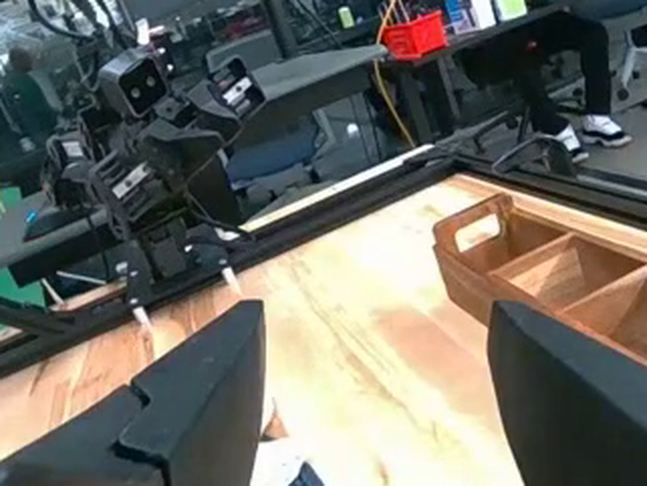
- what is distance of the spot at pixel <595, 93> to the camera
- That's 318 centimetres.
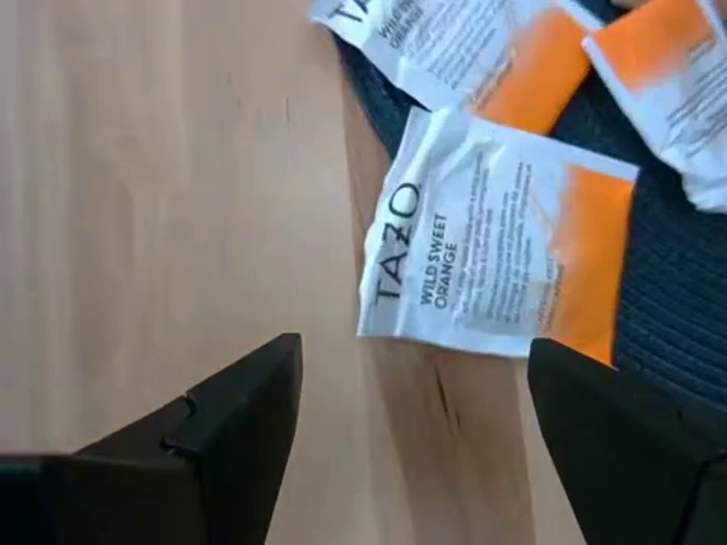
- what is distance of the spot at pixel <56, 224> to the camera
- That's 12 centimetres.
